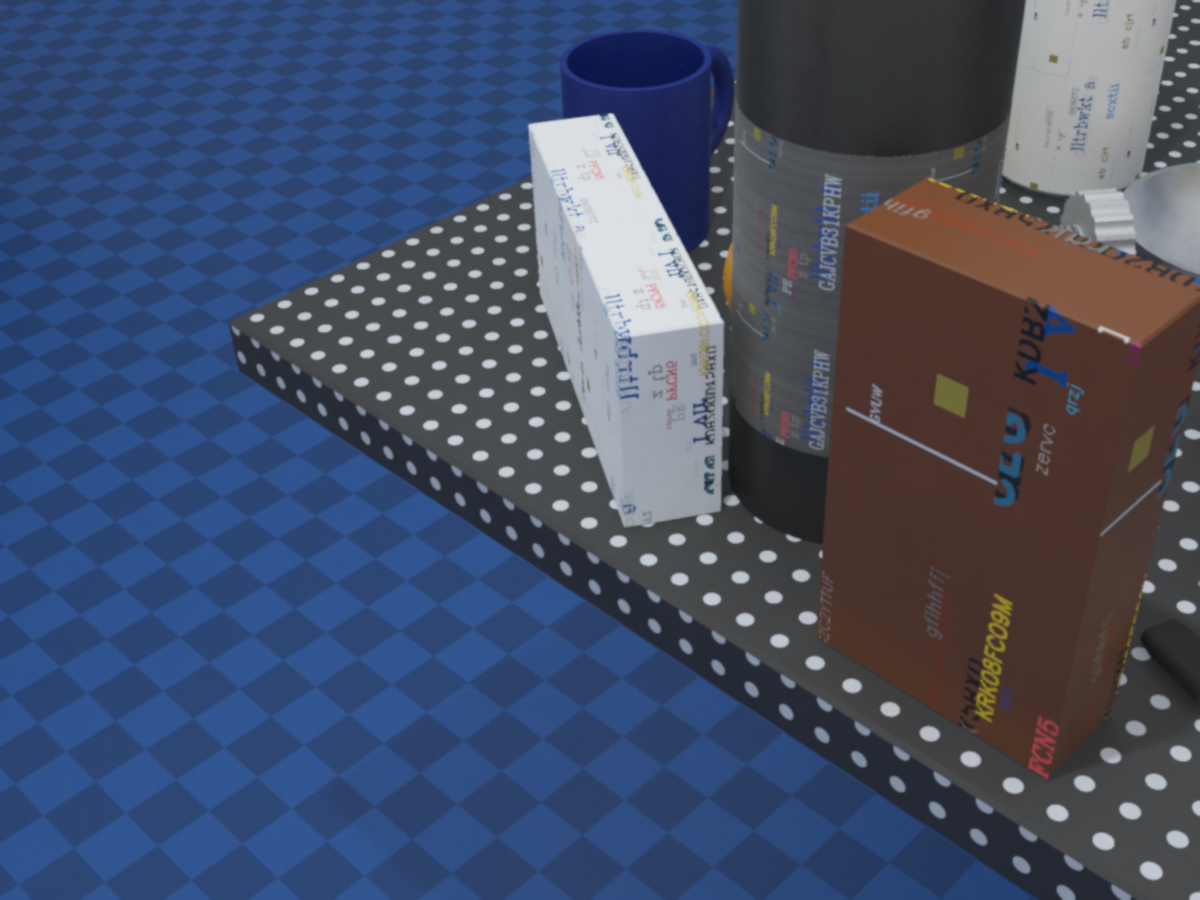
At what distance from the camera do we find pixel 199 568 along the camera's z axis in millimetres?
1548

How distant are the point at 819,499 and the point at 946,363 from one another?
13.3 cm

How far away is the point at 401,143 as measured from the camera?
2303 millimetres

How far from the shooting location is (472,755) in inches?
52.68

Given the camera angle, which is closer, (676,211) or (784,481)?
(784,481)

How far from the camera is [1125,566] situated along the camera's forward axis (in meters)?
0.429

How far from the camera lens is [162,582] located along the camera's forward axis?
153.3cm

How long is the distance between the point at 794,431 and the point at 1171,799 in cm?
16.8

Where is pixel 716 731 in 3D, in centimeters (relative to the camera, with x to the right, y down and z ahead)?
(10.3, 25.0, 135.0)

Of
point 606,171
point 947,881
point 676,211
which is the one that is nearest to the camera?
point 606,171

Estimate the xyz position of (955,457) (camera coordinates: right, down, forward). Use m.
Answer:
(0.100, 0.002, 0.428)

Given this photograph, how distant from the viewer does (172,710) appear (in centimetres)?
139.3

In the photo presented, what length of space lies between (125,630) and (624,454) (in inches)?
41.84

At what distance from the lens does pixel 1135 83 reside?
27.99 inches

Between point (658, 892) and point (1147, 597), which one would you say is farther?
point (658, 892)

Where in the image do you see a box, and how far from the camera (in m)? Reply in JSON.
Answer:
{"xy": [999, 461], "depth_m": 0.417}

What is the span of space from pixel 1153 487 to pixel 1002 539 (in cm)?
4.3

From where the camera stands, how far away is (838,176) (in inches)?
18.24
